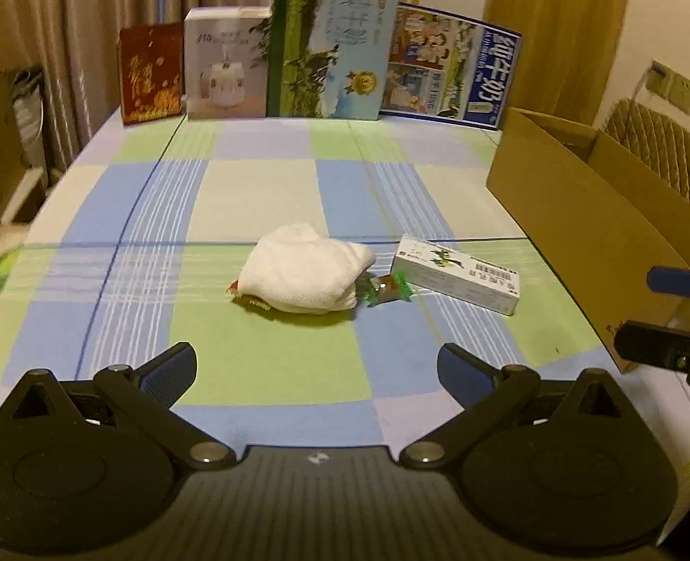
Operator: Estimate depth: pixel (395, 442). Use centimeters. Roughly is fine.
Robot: 23
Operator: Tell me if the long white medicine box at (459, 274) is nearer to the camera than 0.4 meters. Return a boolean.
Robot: True
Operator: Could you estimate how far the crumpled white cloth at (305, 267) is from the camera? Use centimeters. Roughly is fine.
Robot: 28
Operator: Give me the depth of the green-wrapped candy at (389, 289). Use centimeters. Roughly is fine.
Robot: 32
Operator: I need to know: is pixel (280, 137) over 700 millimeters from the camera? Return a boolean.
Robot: False
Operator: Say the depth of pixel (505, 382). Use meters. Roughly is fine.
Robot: 0.09
